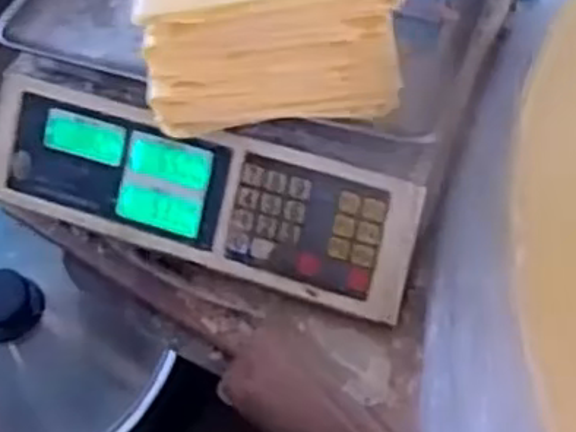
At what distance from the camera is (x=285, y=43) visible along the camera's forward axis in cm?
51.5

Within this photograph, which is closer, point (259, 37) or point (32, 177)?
point (259, 37)

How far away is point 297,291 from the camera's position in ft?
1.941

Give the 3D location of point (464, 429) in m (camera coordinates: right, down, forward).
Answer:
(0.104, 0.126, 0.518)

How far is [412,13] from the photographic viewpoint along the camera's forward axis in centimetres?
60.3

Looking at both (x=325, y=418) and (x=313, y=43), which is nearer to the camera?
(x=313, y=43)

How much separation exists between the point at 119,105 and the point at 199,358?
19.6 cm

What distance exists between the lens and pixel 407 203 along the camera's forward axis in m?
0.559

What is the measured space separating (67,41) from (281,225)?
211 millimetres

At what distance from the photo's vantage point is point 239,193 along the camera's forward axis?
1.968 feet

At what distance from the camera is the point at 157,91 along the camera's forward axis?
0.543 meters

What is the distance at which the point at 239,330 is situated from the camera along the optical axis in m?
0.645

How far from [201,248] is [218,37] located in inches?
6.47

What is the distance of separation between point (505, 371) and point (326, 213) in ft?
0.498

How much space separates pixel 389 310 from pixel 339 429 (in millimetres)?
86

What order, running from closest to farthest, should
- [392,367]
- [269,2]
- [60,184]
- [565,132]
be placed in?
[269,2]
[392,367]
[60,184]
[565,132]

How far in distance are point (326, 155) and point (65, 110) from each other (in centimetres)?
19.9

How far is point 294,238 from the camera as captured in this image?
59.0cm

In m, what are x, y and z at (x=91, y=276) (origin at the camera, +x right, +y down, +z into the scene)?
(-0.156, 0.048, 0.715)

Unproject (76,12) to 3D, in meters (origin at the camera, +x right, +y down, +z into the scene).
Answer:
(-0.157, -0.153, 0.652)

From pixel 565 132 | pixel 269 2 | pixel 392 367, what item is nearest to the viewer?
pixel 269 2

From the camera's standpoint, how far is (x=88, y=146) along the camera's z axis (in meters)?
0.637

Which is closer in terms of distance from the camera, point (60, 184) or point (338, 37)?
point (338, 37)
